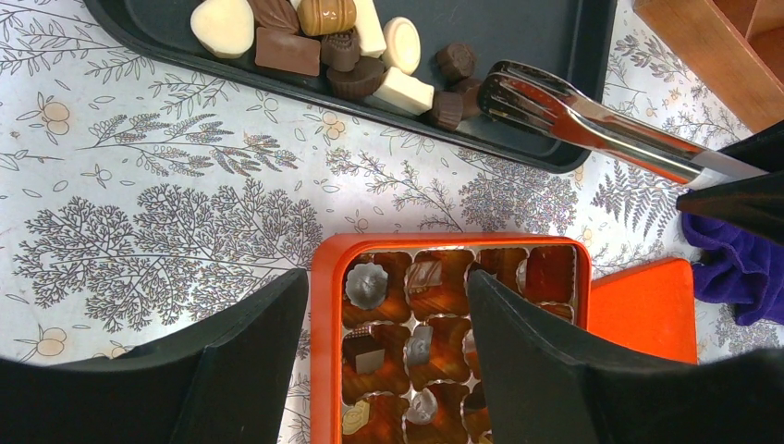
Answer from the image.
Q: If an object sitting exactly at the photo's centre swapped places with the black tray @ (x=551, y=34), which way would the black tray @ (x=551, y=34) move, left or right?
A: Left.
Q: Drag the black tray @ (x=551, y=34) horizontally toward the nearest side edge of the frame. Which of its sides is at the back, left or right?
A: Left.
